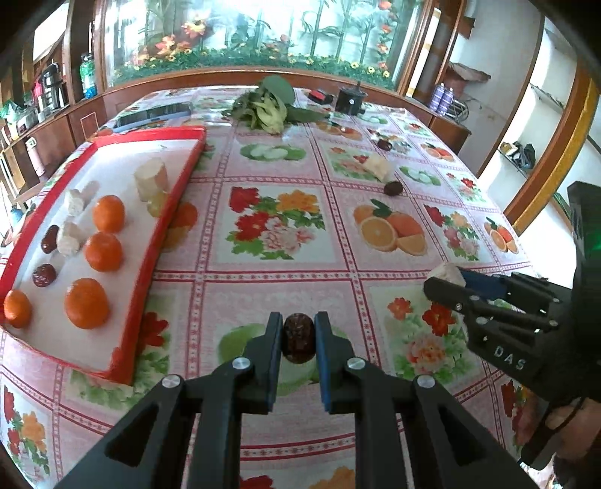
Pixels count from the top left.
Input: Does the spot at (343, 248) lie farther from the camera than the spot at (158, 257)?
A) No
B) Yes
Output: B
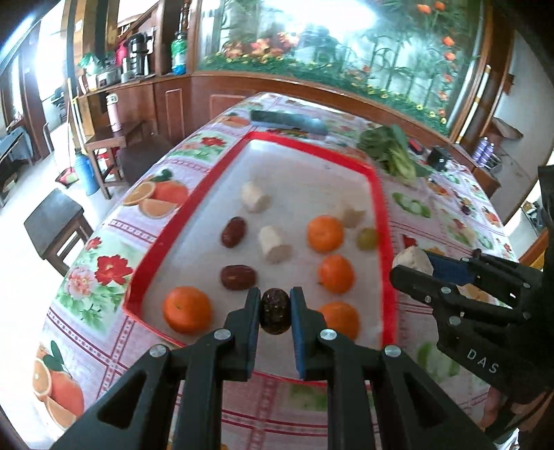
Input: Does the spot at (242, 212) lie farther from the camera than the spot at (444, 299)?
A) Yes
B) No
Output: A
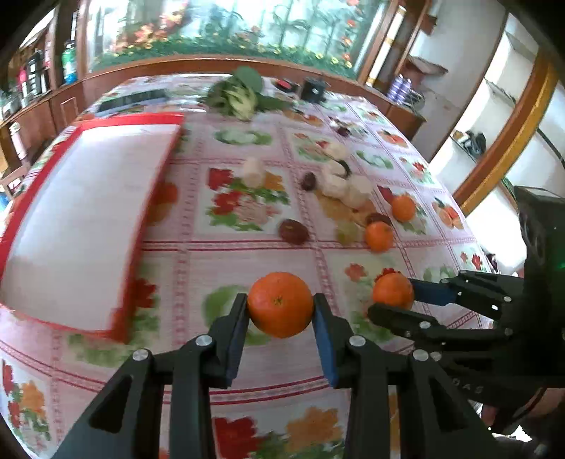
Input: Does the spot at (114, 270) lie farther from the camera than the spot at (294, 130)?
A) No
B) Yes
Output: A
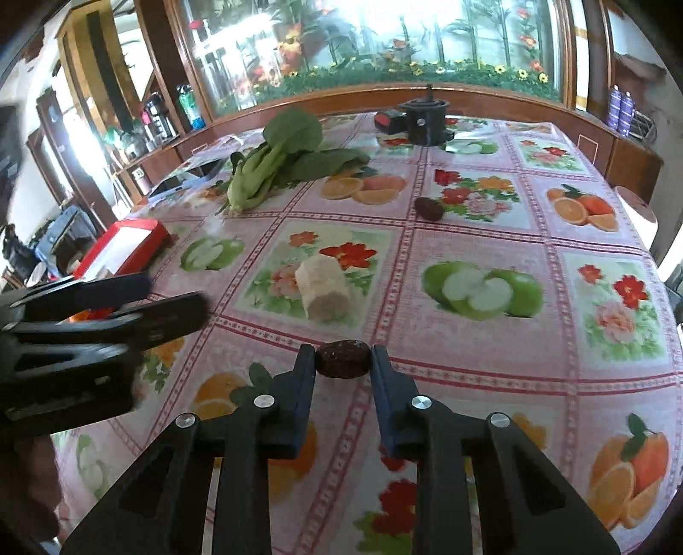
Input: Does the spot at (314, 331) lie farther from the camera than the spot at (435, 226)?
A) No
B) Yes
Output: A
